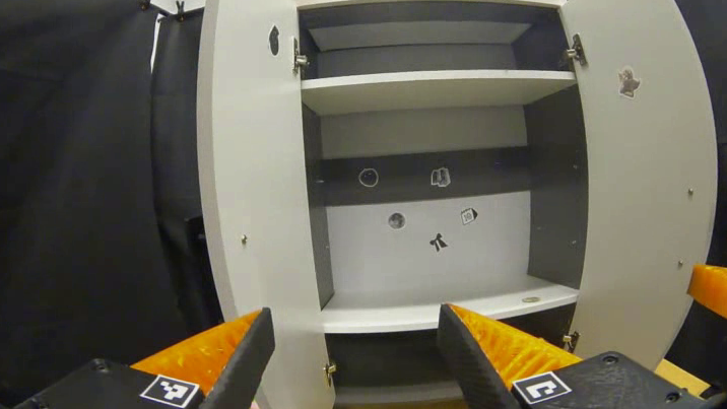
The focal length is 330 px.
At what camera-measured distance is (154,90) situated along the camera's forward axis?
2.532 ft

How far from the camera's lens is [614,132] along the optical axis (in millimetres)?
298

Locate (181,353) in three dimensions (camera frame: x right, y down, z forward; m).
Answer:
(-0.067, 0.065, 0.095)

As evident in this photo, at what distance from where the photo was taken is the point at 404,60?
579 millimetres

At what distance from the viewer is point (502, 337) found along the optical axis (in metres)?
0.107

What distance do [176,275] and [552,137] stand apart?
1010mm

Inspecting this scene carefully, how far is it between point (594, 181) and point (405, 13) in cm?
37.7

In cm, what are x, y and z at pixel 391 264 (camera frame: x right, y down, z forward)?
(5.7, 14.0, 65.5)

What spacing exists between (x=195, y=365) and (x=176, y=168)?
0.859 meters

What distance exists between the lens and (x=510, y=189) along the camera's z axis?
0.631m

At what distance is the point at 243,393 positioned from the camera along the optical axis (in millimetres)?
93

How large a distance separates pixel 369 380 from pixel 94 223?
30.32 inches

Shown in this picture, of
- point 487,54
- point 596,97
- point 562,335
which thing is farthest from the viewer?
point 487,54

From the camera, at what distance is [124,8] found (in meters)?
0.614

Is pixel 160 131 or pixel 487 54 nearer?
pixel 487 54

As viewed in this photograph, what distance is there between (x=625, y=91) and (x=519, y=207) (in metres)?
0.407

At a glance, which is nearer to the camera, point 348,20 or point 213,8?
point 213,8

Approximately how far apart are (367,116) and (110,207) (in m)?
0.722

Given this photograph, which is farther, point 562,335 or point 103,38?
point 103,38

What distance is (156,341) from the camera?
2.515ft

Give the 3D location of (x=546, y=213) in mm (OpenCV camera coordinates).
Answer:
(345, 27, 546)

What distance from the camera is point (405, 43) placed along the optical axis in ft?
1.754

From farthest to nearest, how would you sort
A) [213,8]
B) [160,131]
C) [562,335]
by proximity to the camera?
1. [160,131]
2. [562,335]
3. [213,8]
